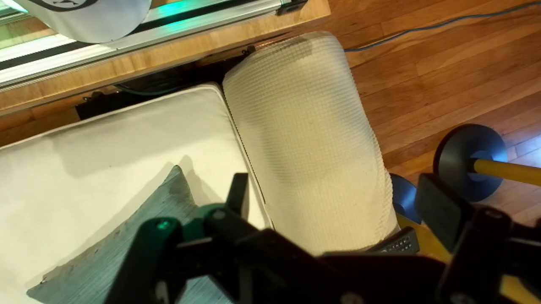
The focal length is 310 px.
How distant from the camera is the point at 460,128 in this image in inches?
53.66

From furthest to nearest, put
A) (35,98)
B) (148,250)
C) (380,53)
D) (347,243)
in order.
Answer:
(380,53)
(347,243)
(35,98)
(148,250)

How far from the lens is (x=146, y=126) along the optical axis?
2.195ft

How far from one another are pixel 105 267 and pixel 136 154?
0.754ft

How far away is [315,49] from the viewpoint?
56.2 centimetres

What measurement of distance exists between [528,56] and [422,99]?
0.555 meters

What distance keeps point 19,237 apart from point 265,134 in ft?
1.817

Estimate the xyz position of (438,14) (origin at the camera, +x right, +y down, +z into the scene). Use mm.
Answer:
(695, -582, 1307)

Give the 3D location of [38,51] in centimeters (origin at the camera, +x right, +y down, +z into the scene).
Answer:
(-29.0, -12.6, 38.4)

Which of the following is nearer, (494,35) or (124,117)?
(124,117)

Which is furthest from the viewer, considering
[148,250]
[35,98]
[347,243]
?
[347,243]

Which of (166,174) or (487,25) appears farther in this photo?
(487,25)

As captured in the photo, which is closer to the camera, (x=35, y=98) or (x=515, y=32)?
(x=35, y=98)

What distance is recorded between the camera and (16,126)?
1.009m

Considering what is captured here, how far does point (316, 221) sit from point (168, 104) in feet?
1.318

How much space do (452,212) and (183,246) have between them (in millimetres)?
108

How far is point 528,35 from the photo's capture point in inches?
54.87

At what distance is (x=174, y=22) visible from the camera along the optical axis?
403 millimetres

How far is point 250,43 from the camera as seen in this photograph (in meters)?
0.481

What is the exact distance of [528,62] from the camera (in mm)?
1413

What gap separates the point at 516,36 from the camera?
1.384m

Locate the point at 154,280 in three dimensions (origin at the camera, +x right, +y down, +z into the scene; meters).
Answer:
(-0.032, 0.034, 0.083)

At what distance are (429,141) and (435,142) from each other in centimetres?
3.1
